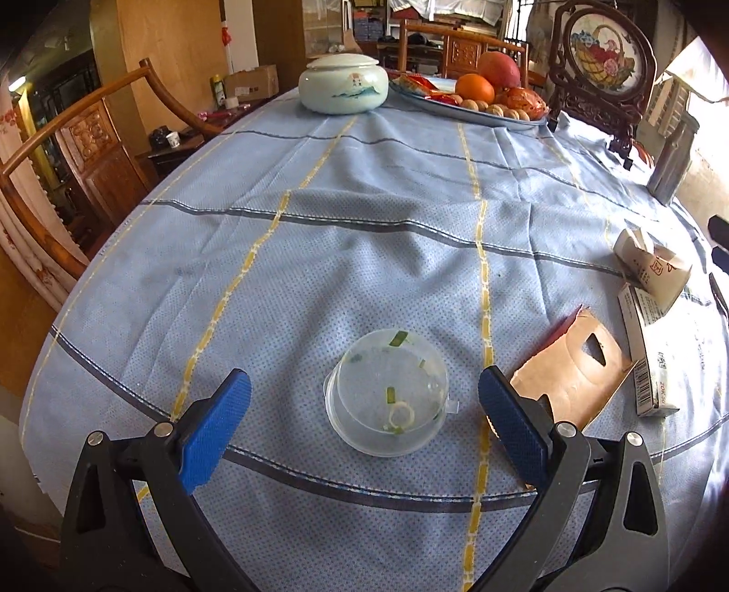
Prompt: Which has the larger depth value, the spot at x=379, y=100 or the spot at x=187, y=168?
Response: the spot at x=379, y=100

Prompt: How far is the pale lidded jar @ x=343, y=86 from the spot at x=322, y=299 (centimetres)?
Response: 31.9 cm

